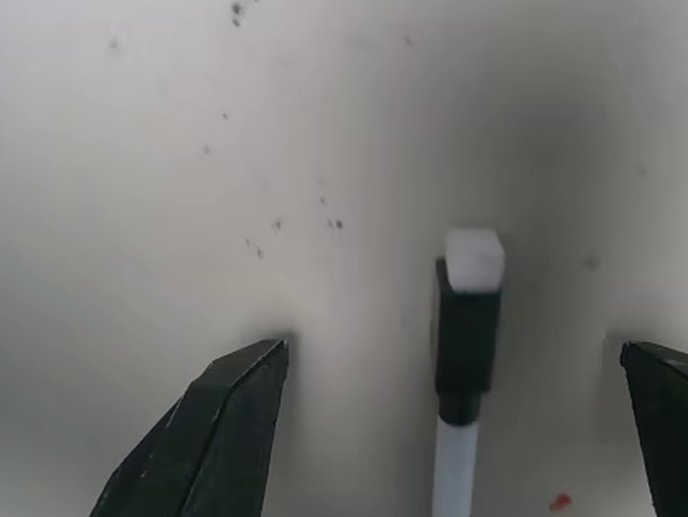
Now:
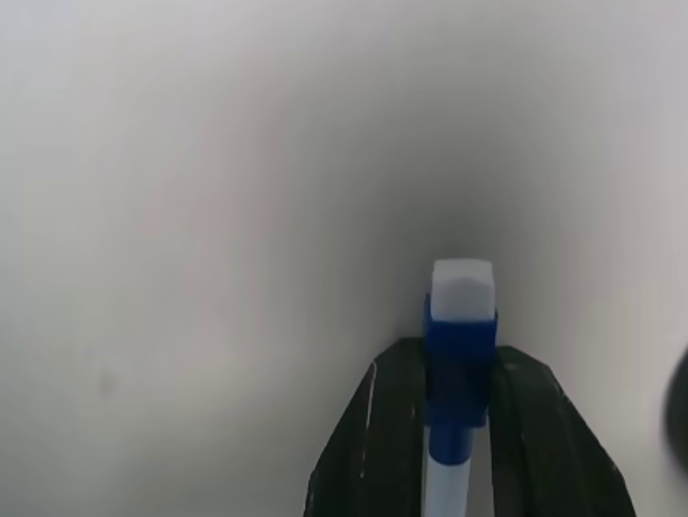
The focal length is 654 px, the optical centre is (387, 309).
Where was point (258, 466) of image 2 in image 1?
[615, 322]
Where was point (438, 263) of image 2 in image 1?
moved
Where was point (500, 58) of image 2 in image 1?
out of view
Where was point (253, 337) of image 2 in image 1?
[662, 165]
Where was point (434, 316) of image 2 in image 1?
moved
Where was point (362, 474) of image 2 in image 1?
on the gripper
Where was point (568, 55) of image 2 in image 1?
out of view
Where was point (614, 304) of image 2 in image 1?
out of view
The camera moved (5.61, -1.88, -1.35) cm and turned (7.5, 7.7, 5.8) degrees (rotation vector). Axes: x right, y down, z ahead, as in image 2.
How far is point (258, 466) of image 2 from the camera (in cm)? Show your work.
Match in image 1: (615, 322)
Lens distortion: small
Corrected for the turn = (615, 322) rotated by (-7.5, -7.7, -5.8) degrees = (526, 388)
Shift in x = 526 - 258 = 268 px
Pixels from centre = 526 - 387 = 139 px
Depth = (focal length * move right - pixels from centre * move ahead) / shift = (654 * 5.61 - 139 * (-1.35)) / 268 = (3668.94 - (-187.65)) / 268 = 3856.59 / 268 = 14.4 cm
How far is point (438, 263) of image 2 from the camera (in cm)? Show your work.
Match in image 1: it moved, so can't triangulate
Depth ~ 12.9 cm
